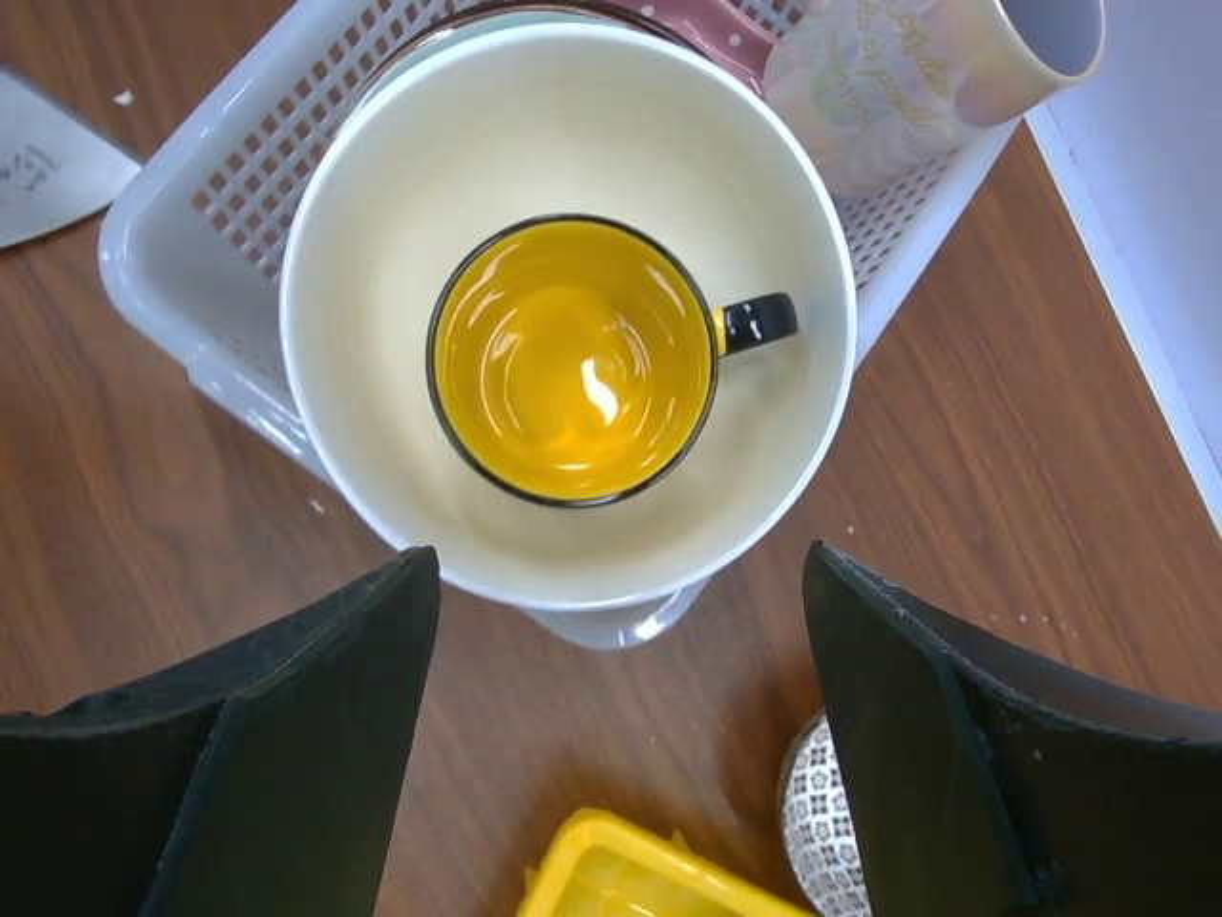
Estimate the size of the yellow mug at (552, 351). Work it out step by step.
True size ~ 8.7 cm
Opposite edges: (437, 302), (705, 417)
Apparent size = sqrt((705 - 437)**2 + (417 - 302)**2) = 292 px
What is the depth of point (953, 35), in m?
0.276
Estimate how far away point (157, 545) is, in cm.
36.1
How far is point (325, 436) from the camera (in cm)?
23.5
